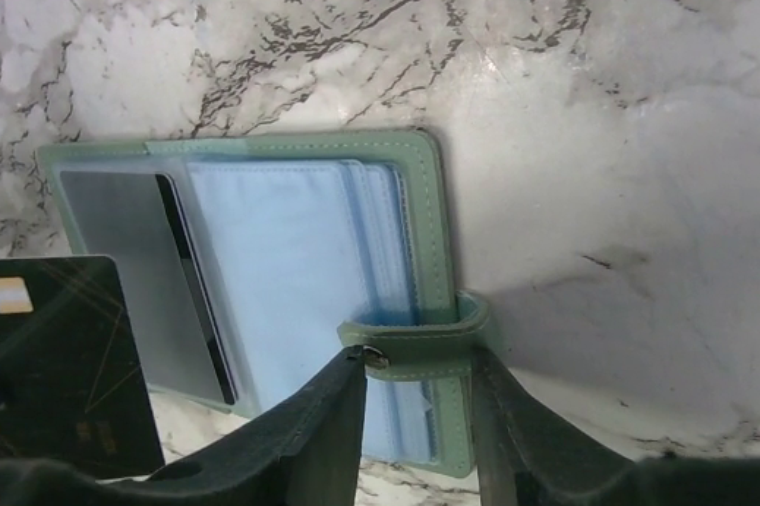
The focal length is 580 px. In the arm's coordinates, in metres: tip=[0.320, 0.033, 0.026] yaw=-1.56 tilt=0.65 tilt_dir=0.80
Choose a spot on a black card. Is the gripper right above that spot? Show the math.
Black card: at (56, 385)
Spot straight below the gripper: (421, 357)
Offset right in the picture ≈ -0.106 m
Offset up in the picture ≈ -0.017 m
Picture right, in the arm's axes = (cos(yaw), sin(yaw)) = (cos(-1.56), sin(-1.56)) = (0.011, -1.000)
Picture up, in the arm's axes = (-sin(yaw), cos(yaw)) = (1.000, 0.011)
Move = offset right · picture right + offset up · picture up = -0.106 · (0.011, -1.000) + (-0.017) · (1.000, 0.011) = (-0.018, 0.106) m
Goal = tip + move = (0.320, 0.033) + (-0.018, 0.106) = (0.302, 0.139) m
Distance to move = √((-0.018)² + 0.106²) = 0.108 m
Lined up (within 0.02 m)? 0.108 ≥ 0.02, so no
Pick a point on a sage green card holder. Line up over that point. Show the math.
Sage green card holder: at (144, 202)
Spot straight below the gripper: (421, 357)
Offset right in the picture ≈ -0.103 m
Offset up in the picture ≈ 0.030 m
Picture right, in the arm's axes = (cos(yaw), sin(yaw)) = (cos(-1.56), sin(-1.56)) = (0.011, -1.000)
Picture up, in the arm's axes = (-sin(yaw), cos(yaw)) = (1.000, 0.011)
Move = offset right · picture right + offset up · picture up = -0.103 · (0.011, -1.000) + 0.030 · (1.000, 0.011) = (0.029, 0.103) m
Goal = tip + move = (0.320, 0.033) + (0.029, 0.103) = (0.349, 0.136) m
Distance to move = √(0.029² + 0.103²) = 0.107 m
Already lined up (within 0.02 m)? 0.107 ≥ 0.02, so no
